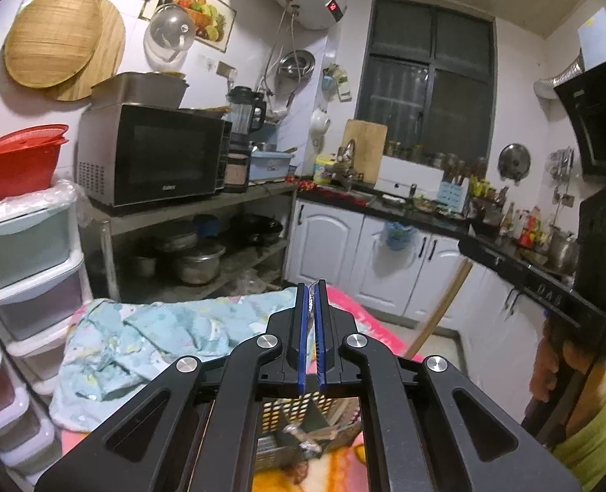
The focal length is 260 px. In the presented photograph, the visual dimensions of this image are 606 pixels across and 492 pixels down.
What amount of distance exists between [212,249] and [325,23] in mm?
1661

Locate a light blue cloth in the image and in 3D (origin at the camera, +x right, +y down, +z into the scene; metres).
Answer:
(142, 340), at (-0.325, 0.197, 0.418)

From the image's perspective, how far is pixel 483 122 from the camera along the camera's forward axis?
148.3 centimetres

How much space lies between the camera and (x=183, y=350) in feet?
1.373

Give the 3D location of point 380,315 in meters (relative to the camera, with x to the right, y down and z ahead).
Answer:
(0.506, 0.459, 1.587)

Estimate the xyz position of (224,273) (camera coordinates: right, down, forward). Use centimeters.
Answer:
(-34.5, 12.4, 108.4)

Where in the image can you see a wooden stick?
[442, 307]

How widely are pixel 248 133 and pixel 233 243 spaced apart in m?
0.634

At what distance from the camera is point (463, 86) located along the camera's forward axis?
57.94 inches

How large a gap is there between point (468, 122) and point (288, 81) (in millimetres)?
1433

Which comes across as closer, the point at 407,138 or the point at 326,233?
the point at 326,233

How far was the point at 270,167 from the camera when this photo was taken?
127.1cm

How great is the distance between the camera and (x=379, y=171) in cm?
184.6

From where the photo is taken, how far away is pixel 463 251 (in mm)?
180

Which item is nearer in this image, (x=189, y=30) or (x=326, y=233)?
(x=189, y=30)

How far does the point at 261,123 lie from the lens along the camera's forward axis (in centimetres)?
99.5

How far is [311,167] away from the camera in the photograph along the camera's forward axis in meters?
1.914

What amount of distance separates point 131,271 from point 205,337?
0.617 m
